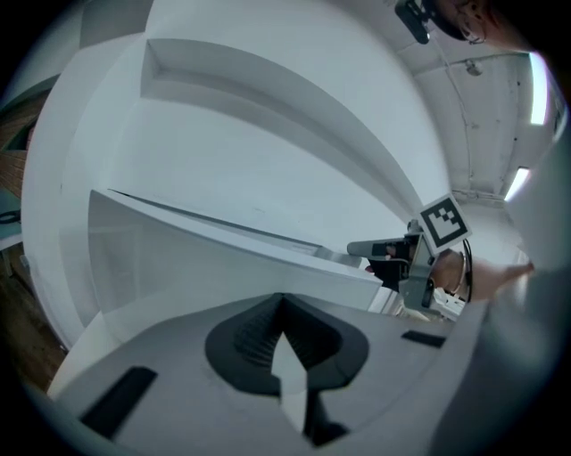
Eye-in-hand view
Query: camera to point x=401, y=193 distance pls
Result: Maybe 0.803 m.
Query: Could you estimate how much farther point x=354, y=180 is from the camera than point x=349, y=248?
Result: Depth difference is 0.393 m.
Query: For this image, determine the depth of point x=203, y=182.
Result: It's 0.384 m away.
